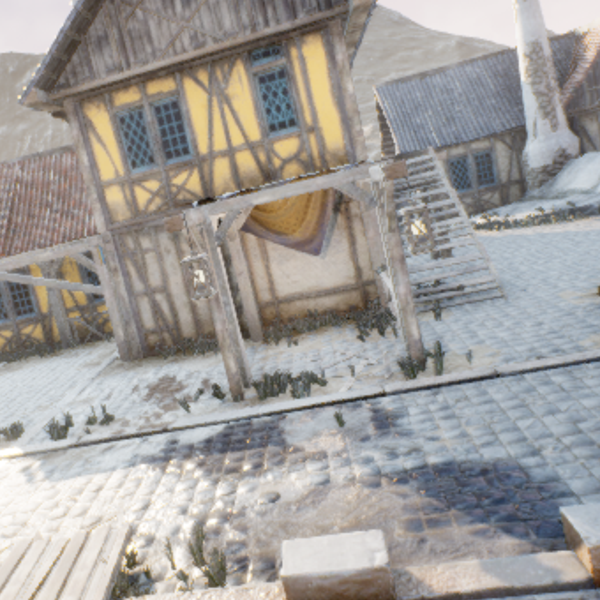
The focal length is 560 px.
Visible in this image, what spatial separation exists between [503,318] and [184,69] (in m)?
7.65

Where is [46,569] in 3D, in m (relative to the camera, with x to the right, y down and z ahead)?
(-2.24, 2.36, 4.80)

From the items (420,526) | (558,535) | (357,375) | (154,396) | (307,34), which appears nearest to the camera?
(558,535)

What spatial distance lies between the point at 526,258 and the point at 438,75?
12320 millimetres

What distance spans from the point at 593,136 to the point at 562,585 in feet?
68.9

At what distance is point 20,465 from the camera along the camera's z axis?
787 centimetres

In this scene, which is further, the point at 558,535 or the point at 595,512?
the point at 558,535

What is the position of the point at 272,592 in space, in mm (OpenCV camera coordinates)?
(-238, 2151, 4324)

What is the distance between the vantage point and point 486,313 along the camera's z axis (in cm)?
1069

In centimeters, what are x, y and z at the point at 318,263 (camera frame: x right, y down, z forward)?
(31, -79, 1200)

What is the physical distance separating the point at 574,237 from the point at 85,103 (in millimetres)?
12450

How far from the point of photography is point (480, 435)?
6.45m

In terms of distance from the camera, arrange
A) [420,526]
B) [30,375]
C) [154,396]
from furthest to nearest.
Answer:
[30,375] → [154,396] → [420,526]

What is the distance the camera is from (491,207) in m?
22.8

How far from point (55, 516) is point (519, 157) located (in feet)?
68.8

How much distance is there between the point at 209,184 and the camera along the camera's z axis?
11.6 m

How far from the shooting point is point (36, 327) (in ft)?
50.8

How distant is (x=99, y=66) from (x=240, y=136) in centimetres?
325

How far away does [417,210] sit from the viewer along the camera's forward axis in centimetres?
677

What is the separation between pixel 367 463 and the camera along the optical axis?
626cm

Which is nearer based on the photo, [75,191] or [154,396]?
[154,396]

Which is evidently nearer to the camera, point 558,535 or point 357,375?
point 558,535

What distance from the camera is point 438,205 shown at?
43.6ft
